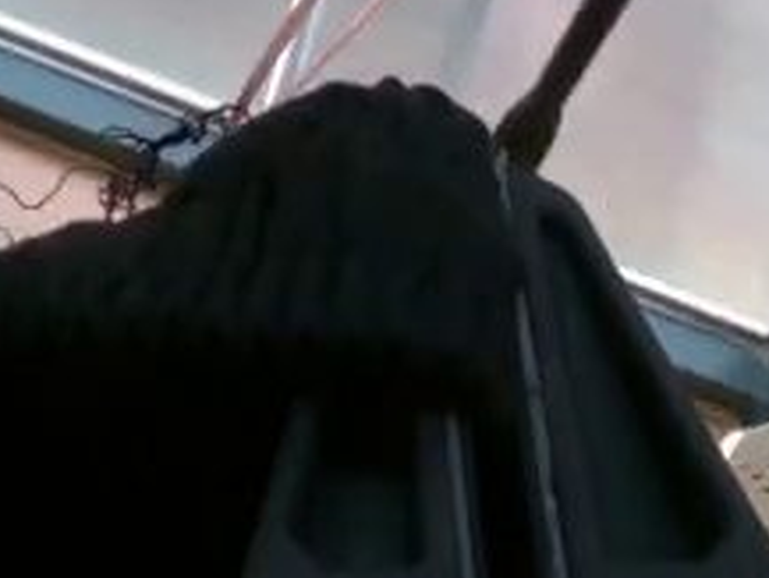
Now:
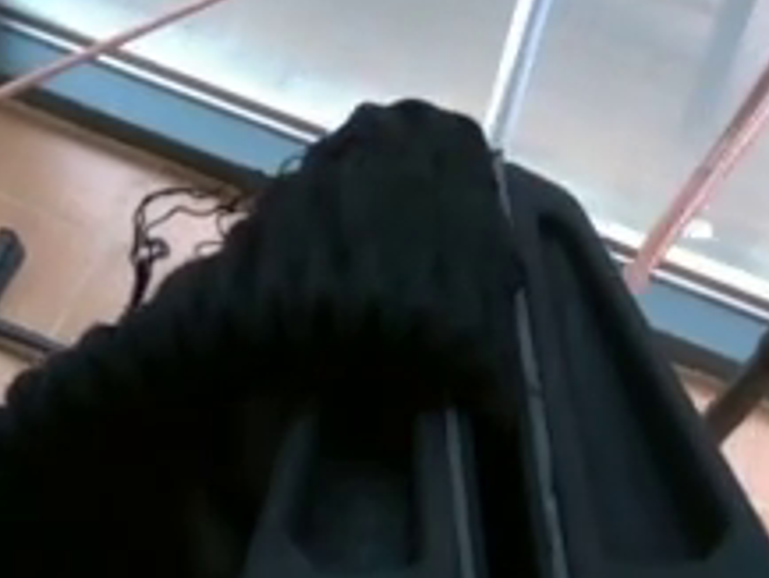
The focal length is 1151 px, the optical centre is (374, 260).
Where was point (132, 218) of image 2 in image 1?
out of view
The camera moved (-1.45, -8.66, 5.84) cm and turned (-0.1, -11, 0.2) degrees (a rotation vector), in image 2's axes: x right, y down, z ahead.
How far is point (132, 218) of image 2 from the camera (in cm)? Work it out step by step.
Match in image 1: out of view, so can't triangulate
Estimated depth: about 144.6 cm
